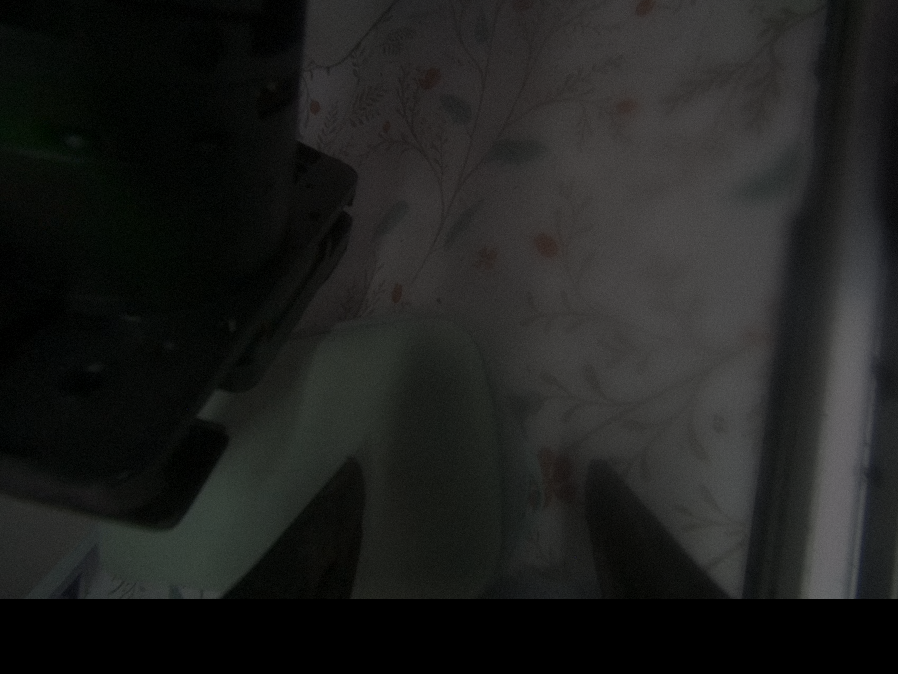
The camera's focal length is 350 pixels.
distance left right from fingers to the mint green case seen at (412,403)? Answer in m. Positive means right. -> -0.022
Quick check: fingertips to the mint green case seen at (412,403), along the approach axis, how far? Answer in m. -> 0.021
